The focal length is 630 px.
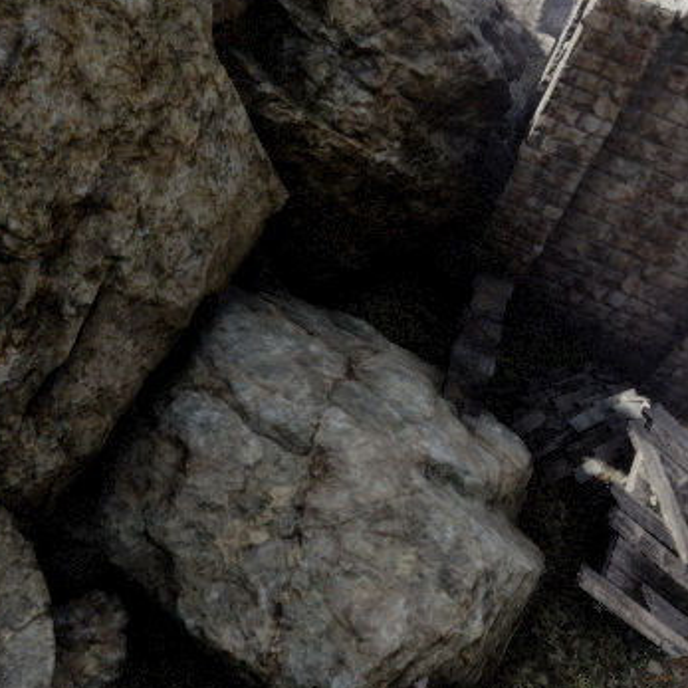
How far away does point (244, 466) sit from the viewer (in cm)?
888

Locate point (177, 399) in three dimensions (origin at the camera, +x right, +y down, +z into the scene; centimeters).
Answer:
(-238, 79, 943)

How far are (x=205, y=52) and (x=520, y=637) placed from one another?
9.78 meters

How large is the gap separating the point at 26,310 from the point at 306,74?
6.31 meters

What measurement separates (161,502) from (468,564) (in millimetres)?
4157

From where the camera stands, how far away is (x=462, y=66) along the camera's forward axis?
1180cm

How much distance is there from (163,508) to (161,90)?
5.61m

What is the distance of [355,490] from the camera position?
8.63 meters

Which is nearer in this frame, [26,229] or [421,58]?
[26,229]

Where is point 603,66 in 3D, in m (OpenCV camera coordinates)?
(4.55, -4.85, 10.60)

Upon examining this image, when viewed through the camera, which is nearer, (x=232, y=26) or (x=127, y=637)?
(x=127, y=637)

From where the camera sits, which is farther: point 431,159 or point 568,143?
point 431,159

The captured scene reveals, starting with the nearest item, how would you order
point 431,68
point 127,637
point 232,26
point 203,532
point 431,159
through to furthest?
point 127,637, point 203,532, point 232,26, point 431,68, point 431,159

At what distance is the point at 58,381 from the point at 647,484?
375 inches

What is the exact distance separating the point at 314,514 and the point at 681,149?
9342 mm

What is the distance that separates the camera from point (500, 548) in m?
8.47

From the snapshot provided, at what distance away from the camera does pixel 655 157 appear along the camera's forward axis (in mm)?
11588

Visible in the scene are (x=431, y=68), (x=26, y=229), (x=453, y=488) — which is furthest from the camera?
(x=431, y=68)

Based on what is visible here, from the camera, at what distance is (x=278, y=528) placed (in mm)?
8430

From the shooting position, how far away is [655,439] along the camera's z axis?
11400mm

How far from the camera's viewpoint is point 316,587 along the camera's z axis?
800 centimetres

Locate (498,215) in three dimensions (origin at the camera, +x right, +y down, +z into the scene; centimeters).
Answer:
(334, -277, 1328)

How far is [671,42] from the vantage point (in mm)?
10272
